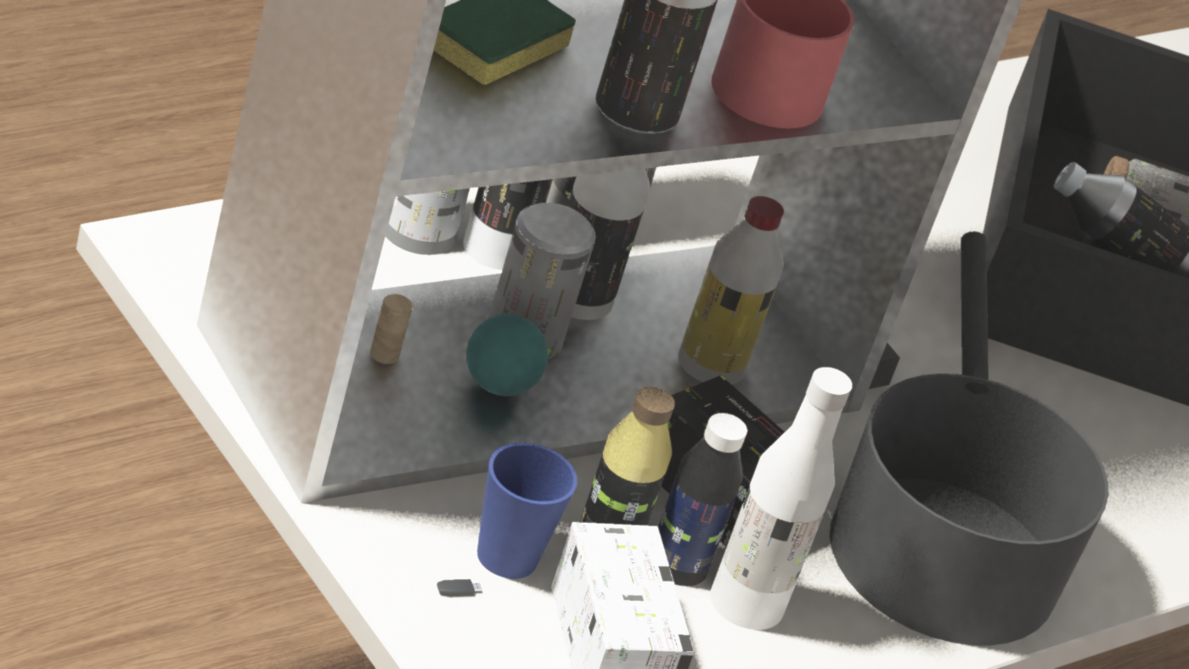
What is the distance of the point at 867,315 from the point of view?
8.303 ft

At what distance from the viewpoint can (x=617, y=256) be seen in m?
2.53

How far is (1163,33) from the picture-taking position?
3227 mm

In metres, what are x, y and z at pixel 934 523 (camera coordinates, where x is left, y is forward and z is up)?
(-0.262, 2.315, -0.145)

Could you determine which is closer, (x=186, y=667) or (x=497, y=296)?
(x=497, y=296)

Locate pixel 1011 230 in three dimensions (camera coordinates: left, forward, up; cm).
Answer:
(-36.6, 264.2, 9.1)

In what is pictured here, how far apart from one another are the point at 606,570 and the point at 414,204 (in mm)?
468

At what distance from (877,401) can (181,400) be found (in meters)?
1.19

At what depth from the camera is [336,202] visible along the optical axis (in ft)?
7.21

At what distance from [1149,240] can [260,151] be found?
0.90m

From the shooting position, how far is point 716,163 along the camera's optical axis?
9.261ft

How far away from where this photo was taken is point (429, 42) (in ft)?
6.77

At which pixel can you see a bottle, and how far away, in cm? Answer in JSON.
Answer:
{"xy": [735, 295], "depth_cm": 247.8}

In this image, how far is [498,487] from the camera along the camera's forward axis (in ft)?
7.40

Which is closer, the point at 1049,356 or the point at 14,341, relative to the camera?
the point at 1049,356

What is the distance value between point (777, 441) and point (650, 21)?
33.0 cm

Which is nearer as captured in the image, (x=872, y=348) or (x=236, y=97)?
(x=872, y=348)

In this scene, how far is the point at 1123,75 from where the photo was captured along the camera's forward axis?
296.8cm

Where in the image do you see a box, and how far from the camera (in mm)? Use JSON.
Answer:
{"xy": [619, 600], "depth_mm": 2216}
